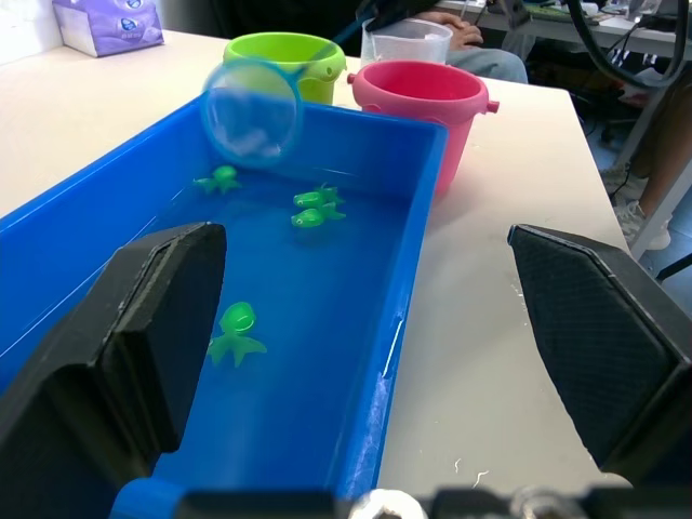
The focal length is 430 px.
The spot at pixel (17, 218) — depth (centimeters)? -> 20.0 cm
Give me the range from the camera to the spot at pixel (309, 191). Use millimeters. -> 335 mm
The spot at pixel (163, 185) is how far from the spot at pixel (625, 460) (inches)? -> 11.7 in
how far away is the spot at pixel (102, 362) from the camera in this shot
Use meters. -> 0.053 m
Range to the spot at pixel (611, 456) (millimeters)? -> 66 mm
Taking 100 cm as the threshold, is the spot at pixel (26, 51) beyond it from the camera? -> no
